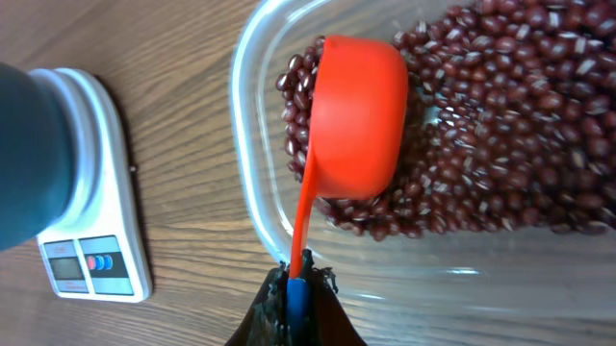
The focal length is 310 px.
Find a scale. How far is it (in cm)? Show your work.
Pixel: (90, 246)
Edges: (57, 69), (101, 300)
Size in pixels = √((101 − 57)² + (300 − 69)²) = 235 px
True size ≈ 21.1 cm
Distance = focal length × true size / size in pixels = 310 × 21.1 / 235 = 27.8 cm
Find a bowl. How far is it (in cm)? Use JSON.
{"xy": [529, 272], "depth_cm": 14.1}
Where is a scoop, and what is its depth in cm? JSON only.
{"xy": [362, 76], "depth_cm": 10.1}
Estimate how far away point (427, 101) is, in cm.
14.0
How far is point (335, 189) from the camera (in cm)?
10.8
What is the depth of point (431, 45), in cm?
13.5
